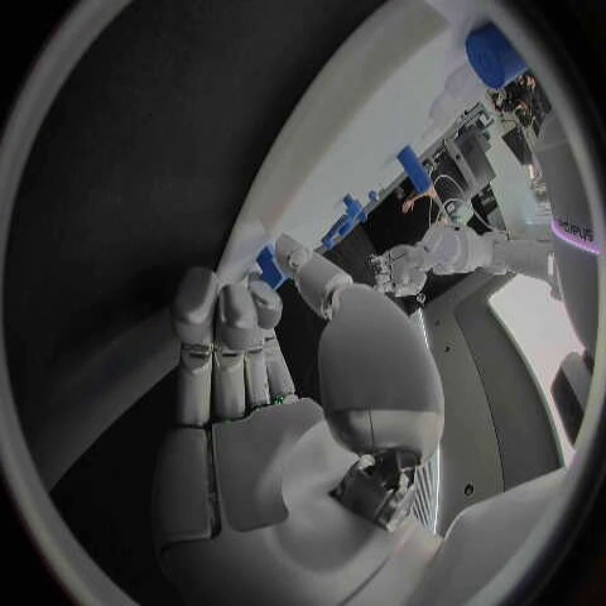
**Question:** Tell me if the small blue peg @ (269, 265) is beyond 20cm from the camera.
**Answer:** No.

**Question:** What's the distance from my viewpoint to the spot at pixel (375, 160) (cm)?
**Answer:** The depth is 10cm.

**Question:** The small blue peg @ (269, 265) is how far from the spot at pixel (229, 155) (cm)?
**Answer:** Around 8cm.

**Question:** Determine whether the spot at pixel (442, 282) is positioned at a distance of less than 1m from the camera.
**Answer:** No.

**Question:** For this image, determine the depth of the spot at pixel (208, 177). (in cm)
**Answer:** Estimated at 5cm.

